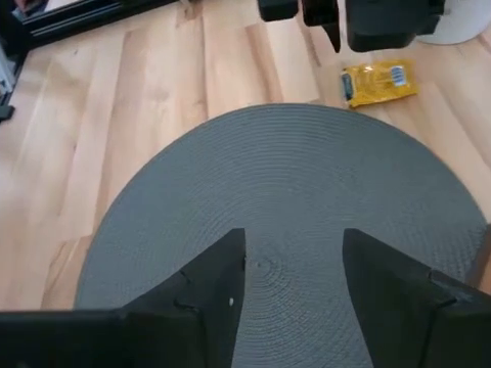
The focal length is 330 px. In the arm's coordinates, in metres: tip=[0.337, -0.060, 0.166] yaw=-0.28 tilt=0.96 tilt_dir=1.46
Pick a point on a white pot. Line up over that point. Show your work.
White pot: at (465, 19)
Spot straight below the gripper: (334, 331)
Gap right in the image ~ 0.170 m
Gap up in the image ~ 0.285 m
Image right, in the arm's axes = (cos(yaw), sin(yaw)) = (cos(-0.28), sin(-0.28)) = (0.961, -0.276)
Image up, in the arm's axes = (-sin(yaw), cos(yaw)) = (0.276, 0.961)
Move = gap right * image right + gap up * image up = 0.170 * (0.961, -0.276) + 0.285 * (0.276, 0.961) = (0.242, 0.227) m
Target = tip + move = (0.337, -0.060) + (0.242, 0.227) = (0.579, 0.167) m
Distance to move = sqrt(0.242**2 + 0.227**2) = 0.332 m
Already lined up (within 0.02 m)? 0.332 >= 0.02, so no
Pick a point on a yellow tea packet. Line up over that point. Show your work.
Yellow tea packet: at (378, 82)
Spot straight below the gripper: (334, 331)
Gap right in the image ~ 0.076 m
Gap up in the image ~ 0.245 m
Image right, in the arm's axes = (cos(yaw), sin(yaw)) = (cos(-0.28), sin(-0.28)) = (0.961, -0.276)
Image up, in the arm's axes = (-sin(yaw), cos(yaw)) = (0.276, 0.961)
Move = gap right * image right + gap up * image up = 0.076 * (0.961, -0.276) + 0.245 * (0.276, 0.961) = (0.141, 0.214) m
Target = tip + move = (0.337, -0.060) + (0.141, 0.214) = (0.478, 0.154) m
Distance to move = sqrt(0.141**2 + 0.214**2) = 0.256 m
Already lined up (within 0.02 m)? 0.256 >= 0.02, so no
